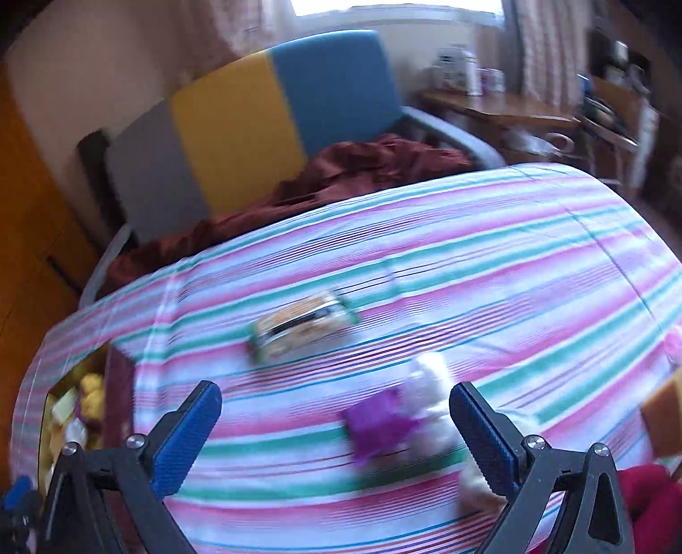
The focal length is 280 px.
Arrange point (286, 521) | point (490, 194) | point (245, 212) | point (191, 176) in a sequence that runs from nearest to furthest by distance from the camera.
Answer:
point (286, 521) < point (490, 194) < point (245, 212) < point (191, 176)

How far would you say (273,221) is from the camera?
46.2 cm

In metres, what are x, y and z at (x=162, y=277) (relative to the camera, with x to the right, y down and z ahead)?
(-0.332, -0.007, 0.437)

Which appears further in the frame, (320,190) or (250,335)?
(320,190)

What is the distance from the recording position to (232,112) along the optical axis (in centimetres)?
73.7

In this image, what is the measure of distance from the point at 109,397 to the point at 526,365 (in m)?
0.451

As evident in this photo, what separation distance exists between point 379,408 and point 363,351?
0.261 feet

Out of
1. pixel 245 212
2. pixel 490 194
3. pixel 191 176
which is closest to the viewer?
pixel 490 194

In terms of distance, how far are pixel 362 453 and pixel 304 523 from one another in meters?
0.083

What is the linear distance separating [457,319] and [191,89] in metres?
1.025

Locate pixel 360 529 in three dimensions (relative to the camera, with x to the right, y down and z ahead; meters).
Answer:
(0.017, 0.185, 0.138)

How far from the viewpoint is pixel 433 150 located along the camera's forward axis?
563 mm

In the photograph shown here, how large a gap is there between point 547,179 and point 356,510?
0.593 meters

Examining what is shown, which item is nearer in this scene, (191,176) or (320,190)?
(320,190)

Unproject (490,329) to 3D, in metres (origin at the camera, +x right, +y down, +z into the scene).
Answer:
(0.147, 0.048, 0.237)

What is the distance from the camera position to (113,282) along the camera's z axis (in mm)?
503

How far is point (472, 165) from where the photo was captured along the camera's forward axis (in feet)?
1.783

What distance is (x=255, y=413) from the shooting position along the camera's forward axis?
22.8 centimetres

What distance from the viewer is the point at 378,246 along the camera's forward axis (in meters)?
0.353

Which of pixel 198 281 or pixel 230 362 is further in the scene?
pixel 198 281

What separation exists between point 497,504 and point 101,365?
0.506 m

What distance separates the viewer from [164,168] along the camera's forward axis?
78.5 cm

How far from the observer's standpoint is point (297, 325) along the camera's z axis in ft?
0.860
